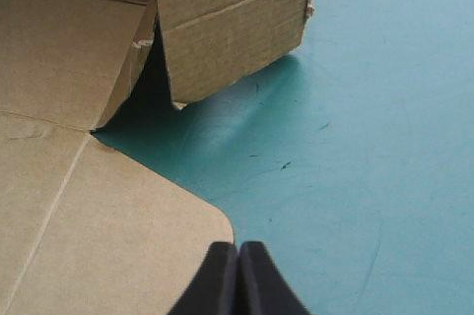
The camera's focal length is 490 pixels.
Hey, is the teal-green cover at 410,182 within 30 centimeters of your fingertips right now?
(A) No
(B) Yes
-> B
Left or right of the gripper: the lid at 66,261?
(A) left
(B) right
-> A
How far ahead of the fingertips, along the approach axis, is the lid at 66,261?
(A) 39.2 centimeters
(B) 20.2 centimeters
(C) 76.2 centimeters
(D) 10.4 centimeters
-> D
